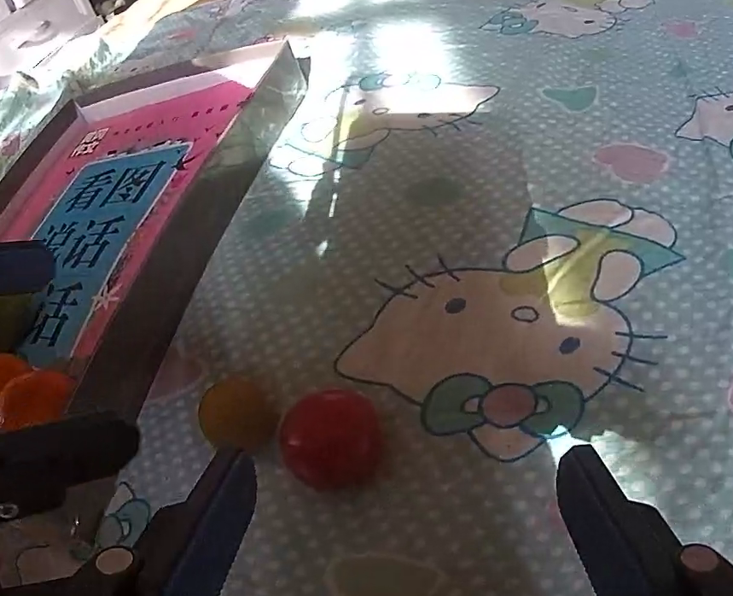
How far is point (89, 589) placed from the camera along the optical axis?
63 millimetres

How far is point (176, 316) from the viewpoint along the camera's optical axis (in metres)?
0.22

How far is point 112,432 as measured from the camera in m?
0.11

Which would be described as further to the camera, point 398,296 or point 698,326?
point 398,296

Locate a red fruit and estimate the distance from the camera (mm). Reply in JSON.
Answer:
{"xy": [330, 438], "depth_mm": 147}

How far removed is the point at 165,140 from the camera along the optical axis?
12.71 inches

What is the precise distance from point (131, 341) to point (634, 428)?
0.18m

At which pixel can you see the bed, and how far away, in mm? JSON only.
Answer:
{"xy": [714, 317], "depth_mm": 149}

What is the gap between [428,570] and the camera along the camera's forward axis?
0.13 metres

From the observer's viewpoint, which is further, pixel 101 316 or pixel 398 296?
pixel 101 316

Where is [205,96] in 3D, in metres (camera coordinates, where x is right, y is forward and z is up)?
(-0.115, 0.339, 0.141)

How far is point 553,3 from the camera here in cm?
33.4

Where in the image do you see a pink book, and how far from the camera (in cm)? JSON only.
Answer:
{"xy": [117, 206], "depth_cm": 29.1}

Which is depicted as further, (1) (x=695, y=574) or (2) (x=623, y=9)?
(2) (x=623, y=9)

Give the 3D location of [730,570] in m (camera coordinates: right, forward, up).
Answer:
(0.056, 0.059, -0.042)

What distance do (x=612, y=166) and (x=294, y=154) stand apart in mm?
164

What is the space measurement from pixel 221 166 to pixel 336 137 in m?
0.07

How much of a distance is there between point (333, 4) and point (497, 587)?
1.588 feet

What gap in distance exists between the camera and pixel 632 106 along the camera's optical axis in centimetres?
23.3

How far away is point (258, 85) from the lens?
27.1cm

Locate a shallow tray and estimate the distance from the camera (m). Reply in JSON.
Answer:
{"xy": [211, 231], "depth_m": 0.244}

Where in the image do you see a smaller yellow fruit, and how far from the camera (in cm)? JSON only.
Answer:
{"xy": [236, 412], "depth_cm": 16.8}
